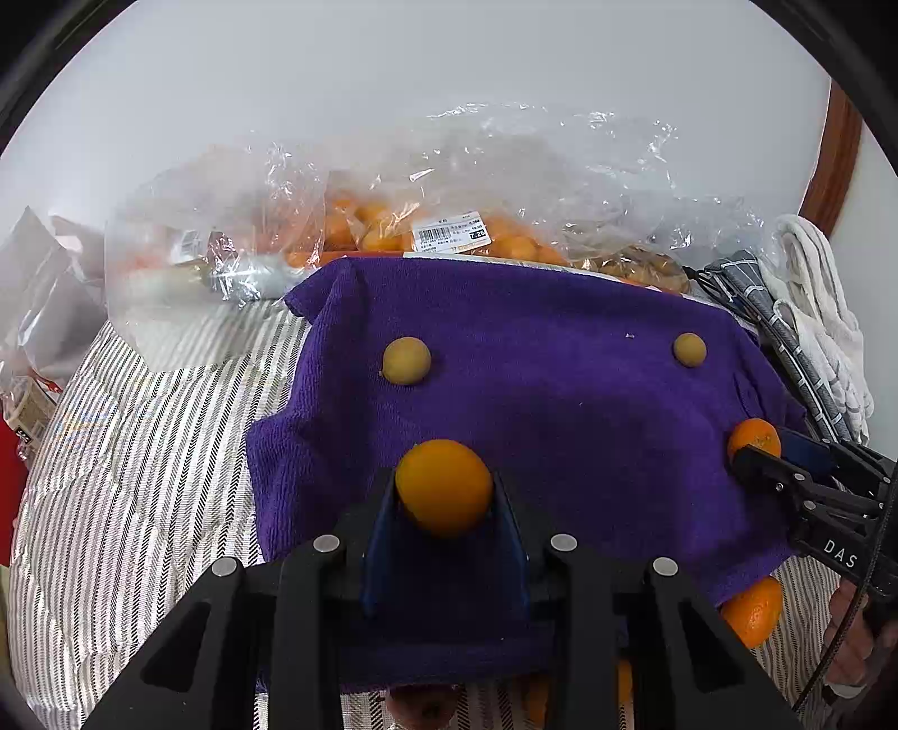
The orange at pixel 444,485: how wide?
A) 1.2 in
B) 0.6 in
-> A) 1.2 in
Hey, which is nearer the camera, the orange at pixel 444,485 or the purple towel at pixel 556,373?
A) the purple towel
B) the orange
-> B) the orange
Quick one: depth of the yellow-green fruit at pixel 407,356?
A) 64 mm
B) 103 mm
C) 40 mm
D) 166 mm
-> D) 166 mm
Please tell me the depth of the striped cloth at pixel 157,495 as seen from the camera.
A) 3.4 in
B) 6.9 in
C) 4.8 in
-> C) 4.8 in
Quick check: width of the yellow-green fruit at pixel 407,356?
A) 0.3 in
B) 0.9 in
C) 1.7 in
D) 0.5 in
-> B) 0.9 in
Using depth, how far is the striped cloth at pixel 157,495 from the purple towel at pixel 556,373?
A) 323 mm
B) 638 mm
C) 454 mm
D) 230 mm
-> D) 230 mm
